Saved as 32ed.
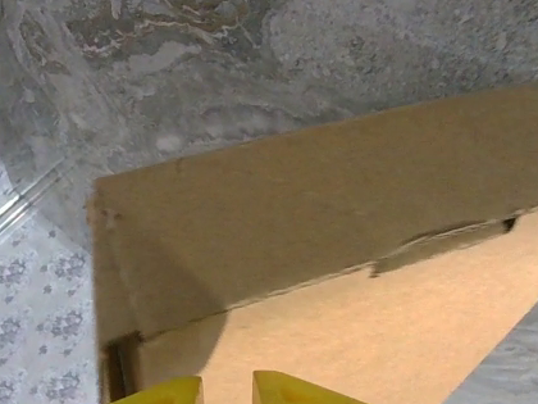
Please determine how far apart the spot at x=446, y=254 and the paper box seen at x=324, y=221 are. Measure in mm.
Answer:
31
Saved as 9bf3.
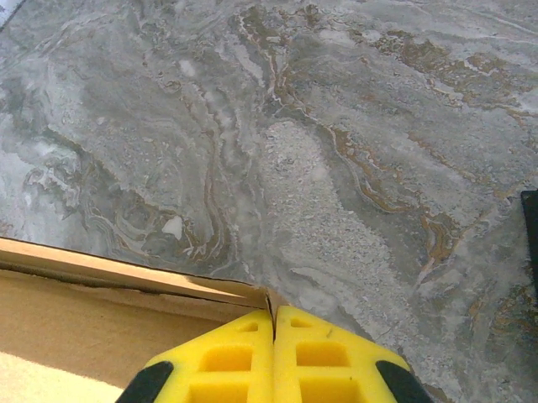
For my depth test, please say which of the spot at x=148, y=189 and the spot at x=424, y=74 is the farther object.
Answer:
spot at x=148, y=189
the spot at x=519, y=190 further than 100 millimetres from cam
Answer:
yes
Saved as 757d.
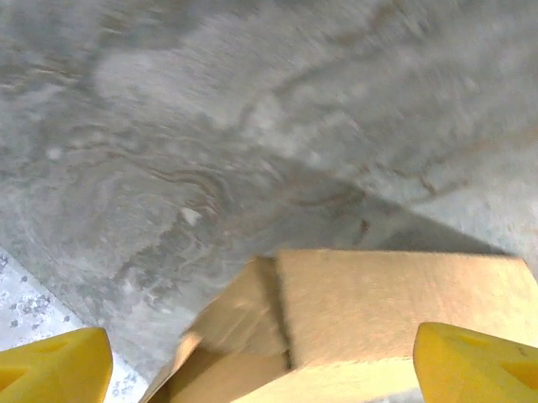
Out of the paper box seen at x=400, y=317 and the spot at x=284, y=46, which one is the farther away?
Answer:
spot at x=284, y=46
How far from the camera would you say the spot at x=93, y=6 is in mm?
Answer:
235
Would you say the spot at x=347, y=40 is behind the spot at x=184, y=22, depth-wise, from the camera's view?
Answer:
no
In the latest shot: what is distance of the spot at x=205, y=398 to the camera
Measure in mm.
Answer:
185
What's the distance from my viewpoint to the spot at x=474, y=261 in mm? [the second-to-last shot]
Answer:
192
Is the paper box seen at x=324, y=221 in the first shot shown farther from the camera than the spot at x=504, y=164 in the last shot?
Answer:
no
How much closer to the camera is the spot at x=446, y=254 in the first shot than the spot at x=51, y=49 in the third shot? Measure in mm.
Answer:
161
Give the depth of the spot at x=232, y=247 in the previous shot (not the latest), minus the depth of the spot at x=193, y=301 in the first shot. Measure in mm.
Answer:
153
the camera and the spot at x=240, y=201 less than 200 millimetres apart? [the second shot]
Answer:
no
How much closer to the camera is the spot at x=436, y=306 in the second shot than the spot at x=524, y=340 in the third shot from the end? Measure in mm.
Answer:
66
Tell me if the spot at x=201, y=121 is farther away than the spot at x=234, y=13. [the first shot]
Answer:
yes
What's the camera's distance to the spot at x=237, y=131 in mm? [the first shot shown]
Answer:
275
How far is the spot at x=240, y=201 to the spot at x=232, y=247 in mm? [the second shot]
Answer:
38
